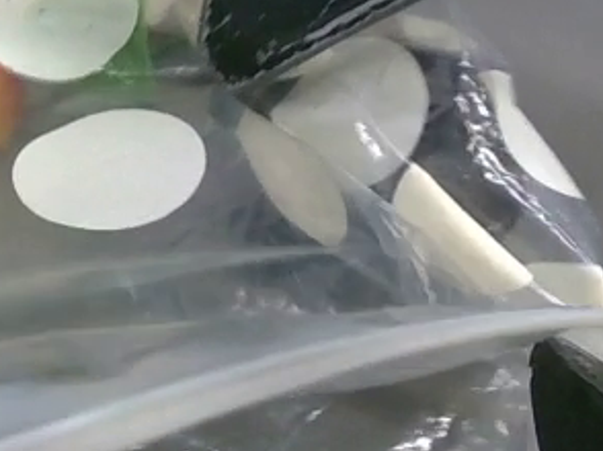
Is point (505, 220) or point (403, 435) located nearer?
point (505, 220)

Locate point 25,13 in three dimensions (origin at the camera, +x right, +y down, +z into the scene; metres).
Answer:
(-0.058, -0.044, 0.169)

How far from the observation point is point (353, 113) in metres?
0.152

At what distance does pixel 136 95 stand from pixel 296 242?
0.155 feet

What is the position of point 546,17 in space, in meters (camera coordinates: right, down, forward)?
(0.074, -0.062, 0.242)

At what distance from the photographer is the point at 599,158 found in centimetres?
22.1

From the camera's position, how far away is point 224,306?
0.160 m

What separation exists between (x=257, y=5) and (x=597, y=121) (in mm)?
128

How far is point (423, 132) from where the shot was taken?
153 millimetres

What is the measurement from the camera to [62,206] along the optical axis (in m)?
0.159

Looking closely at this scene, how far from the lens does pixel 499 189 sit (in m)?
0.152

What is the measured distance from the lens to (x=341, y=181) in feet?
0.500

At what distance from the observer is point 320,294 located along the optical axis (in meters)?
0.164

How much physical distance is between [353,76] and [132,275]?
0.058 meters

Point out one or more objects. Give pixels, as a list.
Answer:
- white zip strip (259, 380)

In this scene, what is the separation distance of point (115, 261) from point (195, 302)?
0.018 m
